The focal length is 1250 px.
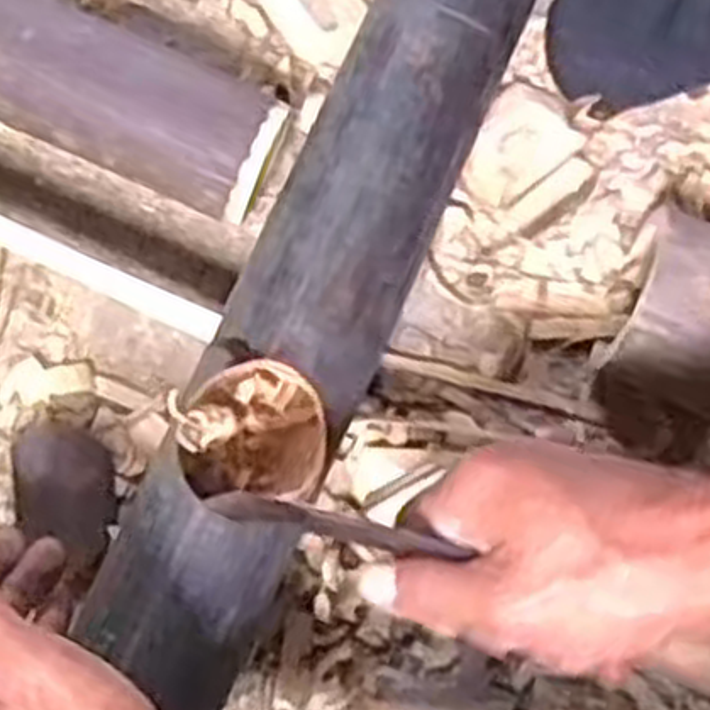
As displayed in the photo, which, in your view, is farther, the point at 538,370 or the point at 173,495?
the point at 538,370

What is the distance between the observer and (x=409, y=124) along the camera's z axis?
52.0 centimetres

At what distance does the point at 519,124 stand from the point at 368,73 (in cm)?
9.5

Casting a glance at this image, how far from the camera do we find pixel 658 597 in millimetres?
413

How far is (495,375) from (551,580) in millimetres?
176

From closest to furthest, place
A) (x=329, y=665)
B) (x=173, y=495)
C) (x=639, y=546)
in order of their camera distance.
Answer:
(x=639, y=546) → (x=173, y=495) → (x=329, y=665)

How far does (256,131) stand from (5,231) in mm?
116

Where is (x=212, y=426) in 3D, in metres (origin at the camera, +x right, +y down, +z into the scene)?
(-0.059, 0.029, 0.513)

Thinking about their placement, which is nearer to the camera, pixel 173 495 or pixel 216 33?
pixel 173 495

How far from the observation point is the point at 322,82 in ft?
1.93

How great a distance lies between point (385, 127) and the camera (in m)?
0.52

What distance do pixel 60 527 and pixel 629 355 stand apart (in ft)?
0.83

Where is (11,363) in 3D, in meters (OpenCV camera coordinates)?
(-0.157, 0.004, 0.559)

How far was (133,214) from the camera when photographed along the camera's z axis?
576mm

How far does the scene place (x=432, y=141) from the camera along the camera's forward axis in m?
0.52

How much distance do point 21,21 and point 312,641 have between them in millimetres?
295

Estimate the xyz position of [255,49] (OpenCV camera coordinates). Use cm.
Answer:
(-4.8, -14.7, 59.3)

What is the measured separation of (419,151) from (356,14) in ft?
0.37

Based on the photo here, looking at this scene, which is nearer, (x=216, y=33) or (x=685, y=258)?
(x=685, y=258)

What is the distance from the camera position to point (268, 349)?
1.633 feet

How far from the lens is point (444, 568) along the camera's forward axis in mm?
447

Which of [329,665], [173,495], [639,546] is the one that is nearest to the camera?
[639,546]

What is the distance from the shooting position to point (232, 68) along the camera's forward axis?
1.933 ft
